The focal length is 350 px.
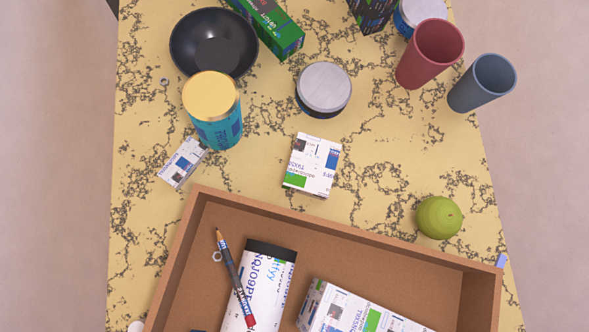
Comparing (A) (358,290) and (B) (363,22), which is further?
(B) (363,22)

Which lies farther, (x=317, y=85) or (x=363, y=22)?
(x=363, y=22)

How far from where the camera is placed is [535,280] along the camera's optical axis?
817mm

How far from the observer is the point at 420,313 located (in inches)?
18.98

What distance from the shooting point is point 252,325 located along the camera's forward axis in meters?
0.383

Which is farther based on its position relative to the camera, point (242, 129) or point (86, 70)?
point (86, 70)

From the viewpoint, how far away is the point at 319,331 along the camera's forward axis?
37.1cm

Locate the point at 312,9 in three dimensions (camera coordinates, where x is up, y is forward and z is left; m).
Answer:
(0.266, 0.592, -0.031)

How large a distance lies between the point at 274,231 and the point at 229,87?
20.7 centimetres

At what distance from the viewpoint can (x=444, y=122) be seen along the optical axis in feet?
1.852

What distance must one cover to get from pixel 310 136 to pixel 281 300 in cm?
22.6

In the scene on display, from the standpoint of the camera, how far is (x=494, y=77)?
1.738ft

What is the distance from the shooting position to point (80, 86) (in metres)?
0.790

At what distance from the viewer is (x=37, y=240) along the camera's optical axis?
60.2 cm

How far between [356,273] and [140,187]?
1.071ft

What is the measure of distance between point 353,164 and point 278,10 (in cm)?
26.6

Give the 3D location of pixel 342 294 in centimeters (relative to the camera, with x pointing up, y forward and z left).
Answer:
(-14.1, 38.3, -5.2)

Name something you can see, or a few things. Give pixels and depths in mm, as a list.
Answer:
- box (311, 166): 494 mm
- can (323, 89): 517 mm
- bowl (214, 42): 552 mm
